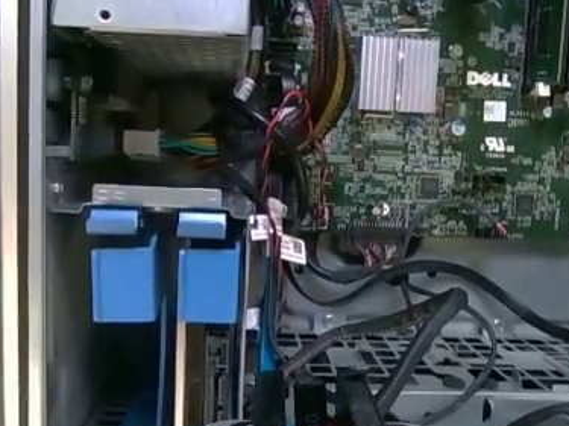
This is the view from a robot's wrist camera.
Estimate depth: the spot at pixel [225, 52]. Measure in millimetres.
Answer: 221
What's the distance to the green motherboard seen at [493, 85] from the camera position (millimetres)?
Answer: 348
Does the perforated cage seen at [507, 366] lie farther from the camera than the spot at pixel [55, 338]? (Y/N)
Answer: Y
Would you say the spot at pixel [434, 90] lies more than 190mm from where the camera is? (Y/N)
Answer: Y
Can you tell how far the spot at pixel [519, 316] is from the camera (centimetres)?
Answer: 36.0
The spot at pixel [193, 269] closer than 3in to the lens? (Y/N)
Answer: N
